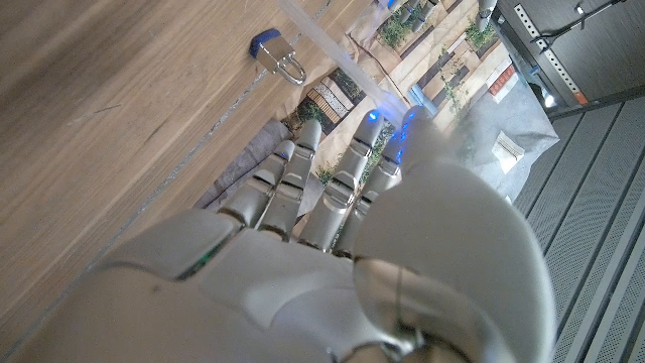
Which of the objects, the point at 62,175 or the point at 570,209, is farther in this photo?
the point at 570,209

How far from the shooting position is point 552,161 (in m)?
1.691

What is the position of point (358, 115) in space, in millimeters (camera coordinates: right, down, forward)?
(100, -215, 706)

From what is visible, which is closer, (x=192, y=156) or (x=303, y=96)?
(x=192, y=156)

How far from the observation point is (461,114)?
802 millimetres

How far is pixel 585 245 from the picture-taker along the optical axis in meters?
1.209

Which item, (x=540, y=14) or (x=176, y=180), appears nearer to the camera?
(x=176, y=180)

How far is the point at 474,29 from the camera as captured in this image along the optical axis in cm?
83.2

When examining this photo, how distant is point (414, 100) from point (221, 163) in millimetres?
629

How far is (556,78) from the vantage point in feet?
5.666

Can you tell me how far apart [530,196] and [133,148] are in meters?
2.218

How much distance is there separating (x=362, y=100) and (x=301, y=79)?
1.425ft

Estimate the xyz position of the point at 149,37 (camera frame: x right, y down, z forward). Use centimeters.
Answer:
(-13.4, -10.6, 17.0)

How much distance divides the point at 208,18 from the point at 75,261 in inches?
13.20

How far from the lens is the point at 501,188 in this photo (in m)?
0.812

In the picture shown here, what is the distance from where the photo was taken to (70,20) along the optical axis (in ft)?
0.405

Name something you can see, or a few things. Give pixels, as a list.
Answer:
- thin clear pipette (328, 45)

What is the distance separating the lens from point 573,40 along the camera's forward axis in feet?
4.941
